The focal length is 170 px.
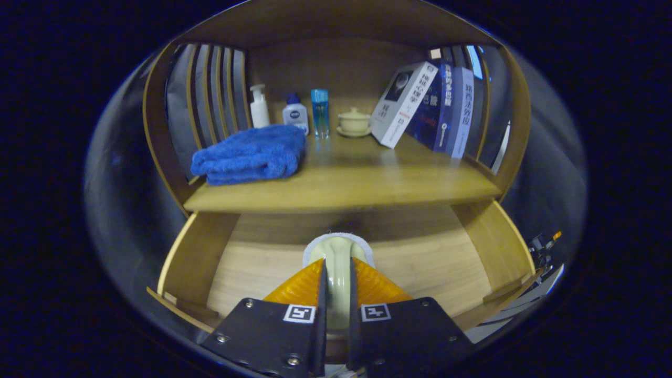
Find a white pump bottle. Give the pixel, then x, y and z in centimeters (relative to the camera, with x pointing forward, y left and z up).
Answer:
(259, 107), at (33.3, 19.8, 24.8)

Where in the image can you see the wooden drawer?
(198, 254)

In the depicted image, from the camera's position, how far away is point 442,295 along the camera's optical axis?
184 mm

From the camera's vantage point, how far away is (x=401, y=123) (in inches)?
11.73

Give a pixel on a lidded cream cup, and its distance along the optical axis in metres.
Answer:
(354, 122), 0.351 metres

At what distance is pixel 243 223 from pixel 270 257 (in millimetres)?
116

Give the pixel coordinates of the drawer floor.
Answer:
(435, 262)

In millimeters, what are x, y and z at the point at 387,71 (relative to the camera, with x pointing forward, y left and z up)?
(340, -131, 400)

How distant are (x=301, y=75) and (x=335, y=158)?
12.32 inches

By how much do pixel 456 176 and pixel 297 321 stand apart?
0.310 m

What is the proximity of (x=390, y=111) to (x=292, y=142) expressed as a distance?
0.231m

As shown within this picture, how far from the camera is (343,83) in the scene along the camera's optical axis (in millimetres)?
370

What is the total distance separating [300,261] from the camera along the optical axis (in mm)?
253

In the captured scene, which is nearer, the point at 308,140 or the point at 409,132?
the point at 308,140

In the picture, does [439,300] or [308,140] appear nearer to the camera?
[439,300]

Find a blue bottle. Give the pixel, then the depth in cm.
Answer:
[319,111], 34.8 cm

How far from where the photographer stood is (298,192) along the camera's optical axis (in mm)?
211

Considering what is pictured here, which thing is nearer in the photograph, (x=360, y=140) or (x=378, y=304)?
(x=378, y=304)

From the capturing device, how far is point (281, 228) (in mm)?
312

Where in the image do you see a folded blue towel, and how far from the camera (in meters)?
[251, 155], 0.203 meters

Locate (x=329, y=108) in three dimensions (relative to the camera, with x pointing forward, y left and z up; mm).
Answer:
(417, 28, 278)

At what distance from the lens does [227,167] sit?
0.649 ft

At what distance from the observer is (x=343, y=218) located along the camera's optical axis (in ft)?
1.092
